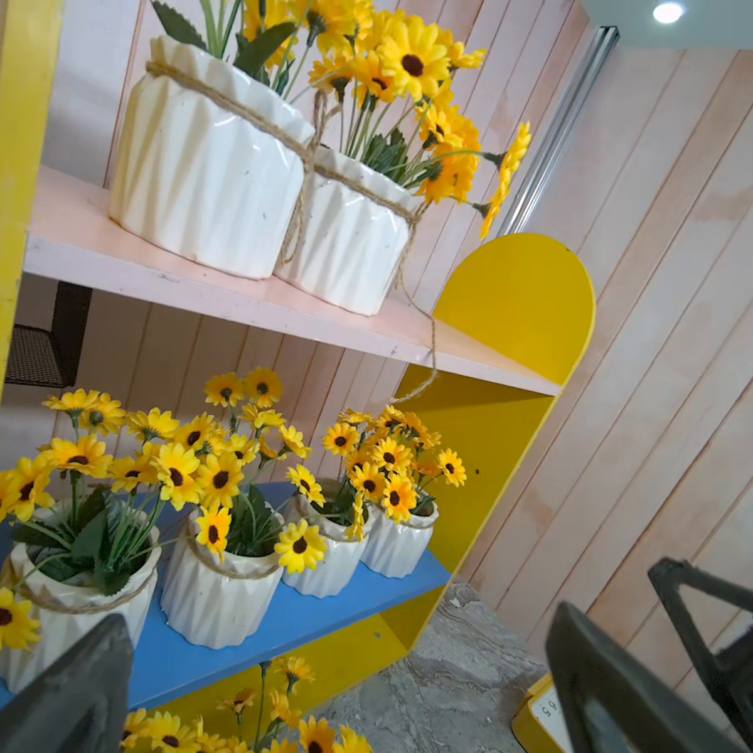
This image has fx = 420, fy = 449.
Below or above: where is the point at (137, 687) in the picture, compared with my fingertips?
below
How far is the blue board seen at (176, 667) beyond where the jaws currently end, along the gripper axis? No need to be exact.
about 12 centimeters
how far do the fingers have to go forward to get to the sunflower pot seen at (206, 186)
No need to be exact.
about 15 centimeters
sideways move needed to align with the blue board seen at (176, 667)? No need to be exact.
12 centimeters to the left
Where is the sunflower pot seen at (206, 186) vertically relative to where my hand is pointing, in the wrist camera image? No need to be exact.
8 centimeters up
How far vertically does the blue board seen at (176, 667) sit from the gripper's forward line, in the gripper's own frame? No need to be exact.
22 centimeters down
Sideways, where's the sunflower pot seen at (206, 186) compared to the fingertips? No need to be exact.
6 centimeters to the left
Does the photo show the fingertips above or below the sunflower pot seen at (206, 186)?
below
